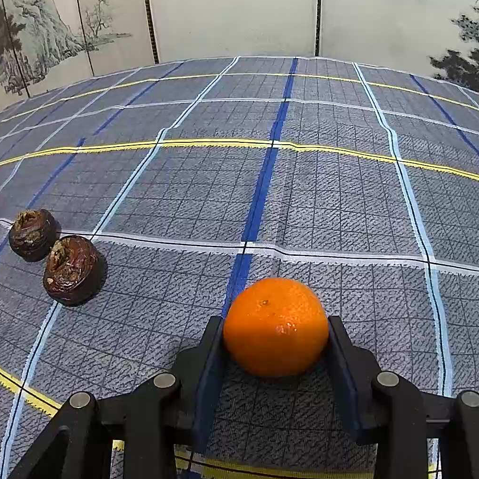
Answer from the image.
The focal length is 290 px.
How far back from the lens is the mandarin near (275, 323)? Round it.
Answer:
9 cm
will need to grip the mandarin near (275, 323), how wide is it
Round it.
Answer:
4 cm
